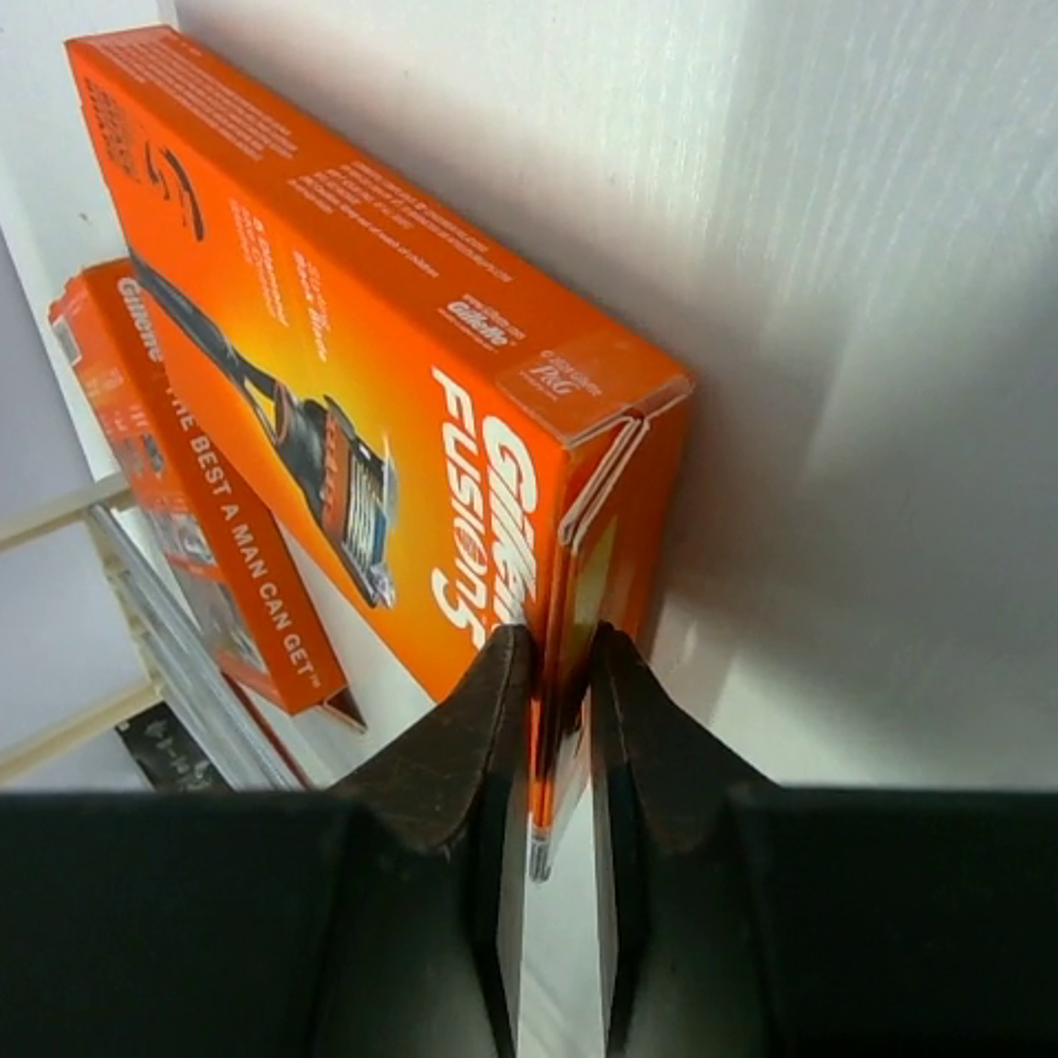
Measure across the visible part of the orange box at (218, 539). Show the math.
True span: about 17.3 cm
Edges: (86, 270), (302, 709)
Span in the image = sqrt((302 - 86)^2 + (709 - 270)^2) = 489 px
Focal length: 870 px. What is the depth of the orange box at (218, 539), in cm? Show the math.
Distance = focal length * true span / span in the image = 870 * 17.3 / 489 = 30.8 cm
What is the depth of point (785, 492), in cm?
12.4
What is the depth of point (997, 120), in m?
0.082
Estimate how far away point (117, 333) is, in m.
0.290
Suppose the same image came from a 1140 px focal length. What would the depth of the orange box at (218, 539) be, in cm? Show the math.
Distance = focal length * true span / span in the image = 1140 * 17.3 / 489 = 40.3 cm
